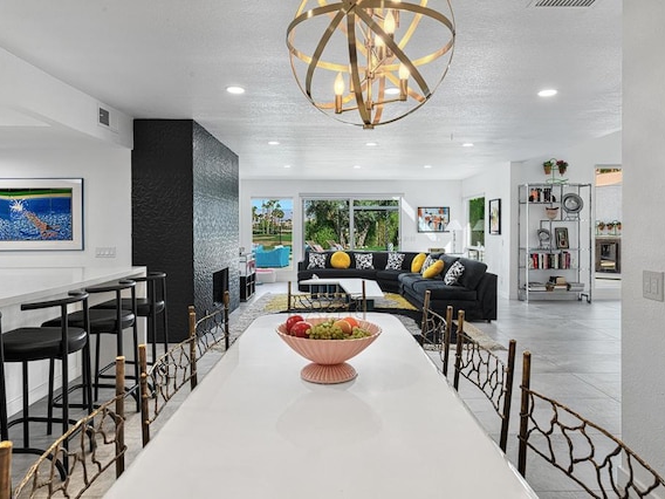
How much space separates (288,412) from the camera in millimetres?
1409

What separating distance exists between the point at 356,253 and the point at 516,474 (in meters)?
8.73

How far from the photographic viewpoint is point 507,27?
9.89 ft

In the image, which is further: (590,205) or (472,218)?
(472,218)

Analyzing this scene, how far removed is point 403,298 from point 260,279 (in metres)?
4.01

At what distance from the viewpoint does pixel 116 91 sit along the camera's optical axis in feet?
14.2

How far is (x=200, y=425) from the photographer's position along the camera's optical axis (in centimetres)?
132

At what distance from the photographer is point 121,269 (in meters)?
4.16

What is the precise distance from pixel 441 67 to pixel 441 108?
1247 millimetres

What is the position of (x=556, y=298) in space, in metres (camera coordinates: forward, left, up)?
(8.61, -3.84, -0.83)

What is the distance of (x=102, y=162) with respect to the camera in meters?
5.41

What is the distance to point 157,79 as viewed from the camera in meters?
3.96

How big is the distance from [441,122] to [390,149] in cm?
183

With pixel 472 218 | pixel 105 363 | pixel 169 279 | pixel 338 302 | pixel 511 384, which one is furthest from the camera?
pixel 472 218

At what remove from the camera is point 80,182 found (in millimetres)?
5451

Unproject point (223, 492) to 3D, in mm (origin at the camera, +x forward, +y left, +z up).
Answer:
(989, 215, -477)

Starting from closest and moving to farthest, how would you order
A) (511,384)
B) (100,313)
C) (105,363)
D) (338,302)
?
(511,384) < (100,313) < (105,363) < (338,302)

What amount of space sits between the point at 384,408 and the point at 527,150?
699 centimetres

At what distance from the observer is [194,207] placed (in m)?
5.41

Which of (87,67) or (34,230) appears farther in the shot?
(34,230)

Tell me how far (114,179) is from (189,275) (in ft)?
4.29

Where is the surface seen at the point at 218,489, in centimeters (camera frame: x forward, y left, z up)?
(100, 23, -48)

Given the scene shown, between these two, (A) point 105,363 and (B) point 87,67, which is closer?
(B) point 87,67
